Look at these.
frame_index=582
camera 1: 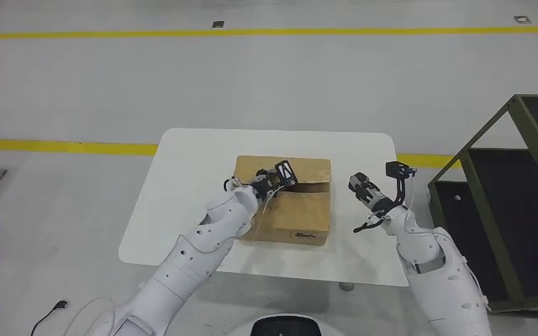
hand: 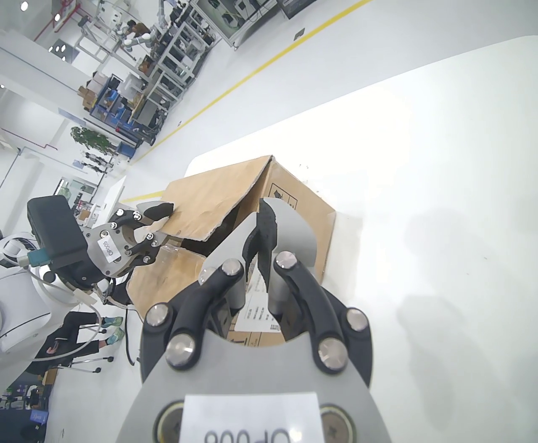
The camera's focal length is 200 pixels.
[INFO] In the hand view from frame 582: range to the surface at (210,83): 3.42 m
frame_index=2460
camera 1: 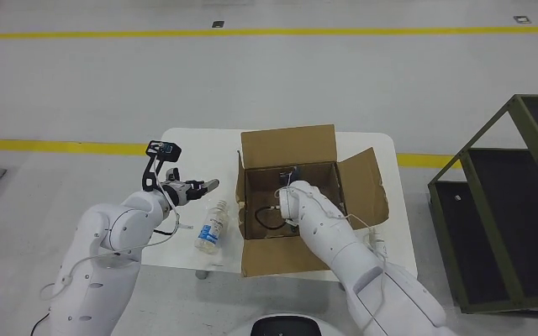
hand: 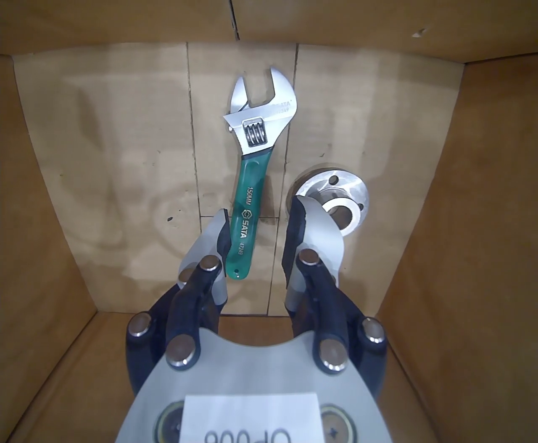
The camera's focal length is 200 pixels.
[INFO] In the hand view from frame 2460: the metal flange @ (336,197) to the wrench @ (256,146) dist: 0.06 m
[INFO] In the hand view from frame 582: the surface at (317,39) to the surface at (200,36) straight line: 3.86 m
